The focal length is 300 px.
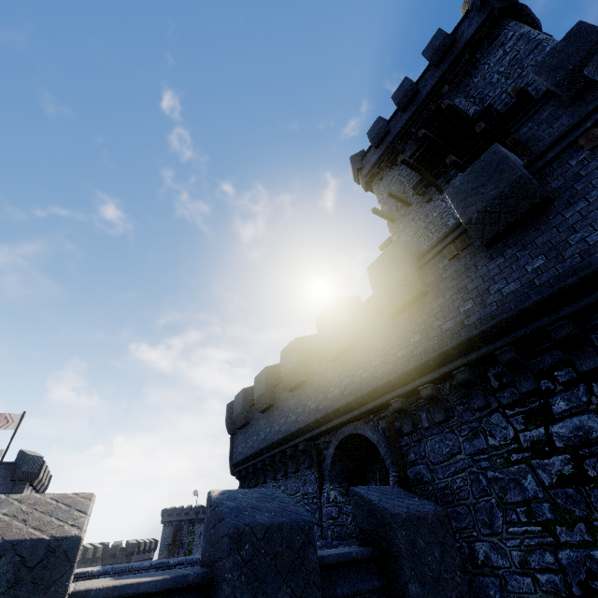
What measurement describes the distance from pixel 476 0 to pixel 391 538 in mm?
22571

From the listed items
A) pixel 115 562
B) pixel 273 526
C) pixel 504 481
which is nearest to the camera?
pixel 273 526

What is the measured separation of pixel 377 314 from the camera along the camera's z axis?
904 cm

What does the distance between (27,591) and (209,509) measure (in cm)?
229

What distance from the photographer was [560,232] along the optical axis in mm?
5375

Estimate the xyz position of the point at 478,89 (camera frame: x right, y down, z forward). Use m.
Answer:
(8.65, -10.08, 14.38)

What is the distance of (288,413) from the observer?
40.7ft

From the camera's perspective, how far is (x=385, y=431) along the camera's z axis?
833cm

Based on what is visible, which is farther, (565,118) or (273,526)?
(565,118)

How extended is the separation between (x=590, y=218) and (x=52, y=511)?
8992 mm

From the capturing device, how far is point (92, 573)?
6.13 meters

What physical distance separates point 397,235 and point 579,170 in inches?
457

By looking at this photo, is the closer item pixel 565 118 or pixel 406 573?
pixel 406 573

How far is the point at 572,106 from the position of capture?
27.3 ft

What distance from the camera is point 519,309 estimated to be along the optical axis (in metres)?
5.59

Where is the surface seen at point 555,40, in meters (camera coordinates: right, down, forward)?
(10.14, -10.21, 11.82)

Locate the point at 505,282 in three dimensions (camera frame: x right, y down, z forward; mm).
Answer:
(4137, -328, 6004)

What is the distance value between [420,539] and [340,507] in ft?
16.4

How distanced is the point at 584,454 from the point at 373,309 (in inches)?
217

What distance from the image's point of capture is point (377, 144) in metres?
19.9

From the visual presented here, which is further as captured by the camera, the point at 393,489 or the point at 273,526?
the point at 393,489

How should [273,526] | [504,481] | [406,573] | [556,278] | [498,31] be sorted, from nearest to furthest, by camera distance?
[273,526] → [406,573] → [556,278] → [504,481] → [498,31]

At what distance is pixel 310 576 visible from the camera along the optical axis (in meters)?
4.10
